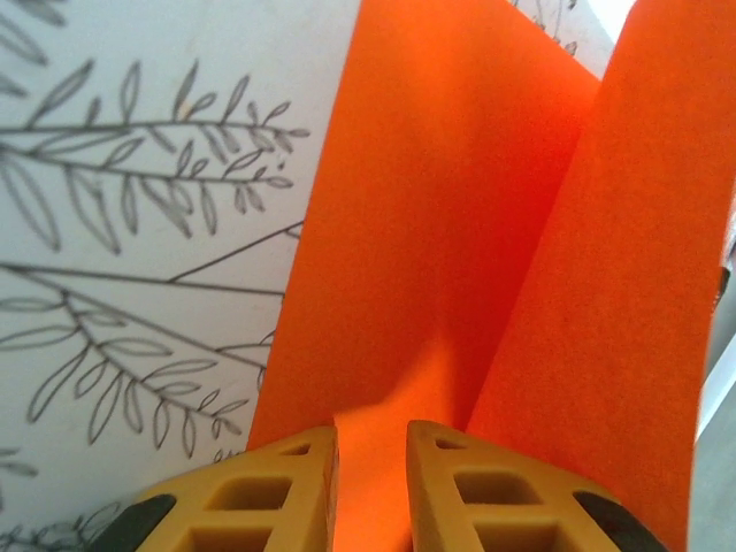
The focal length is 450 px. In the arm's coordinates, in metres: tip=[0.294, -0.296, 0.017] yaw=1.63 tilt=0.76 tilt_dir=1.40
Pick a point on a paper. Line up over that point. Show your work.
Paper: at (165, 123)
Where the gripper would land: (361, 434)
Offset right in the image: about -0.022 m
Offset up in the image: about 0.068 m
Image right, in the arm's axes = (cos(yaw), sin(yaw)) = (cos(1.63), sin(1.63)) = (-0.059, 0.998)
Image up, in the arm's axes = (-sin(yaw), cos(yaw)) = (-0.998, -0.059)
Move = offset right * image right + offset up * image up = -0.022 * (-0.059, 0.998) + 0.068 * (-0.998, -0.059) = (-0.067, -0.026) m
Target = tip + move = (0.294, -0.296) + (-0.067, -0.026) = (0.227, -0.322) m
Length of the move = sqrt((-0.067)^2 + (-0.026)^2) = 0.072 m
Lined up already (within 0.02 m)? 0.072 >= 0.02, so no
